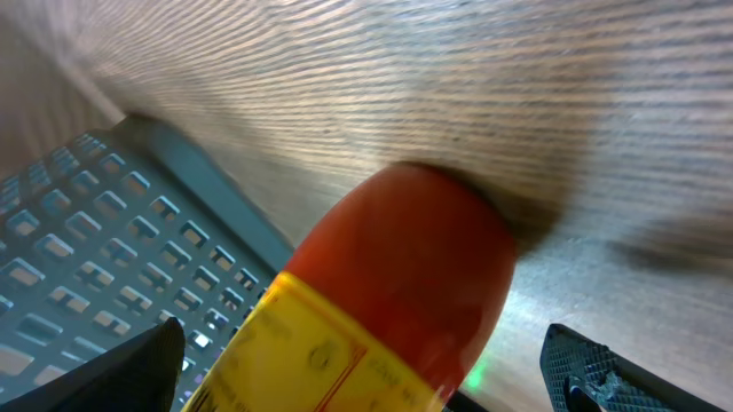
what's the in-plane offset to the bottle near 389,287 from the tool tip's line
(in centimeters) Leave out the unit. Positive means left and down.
(-0.6, -1.9)
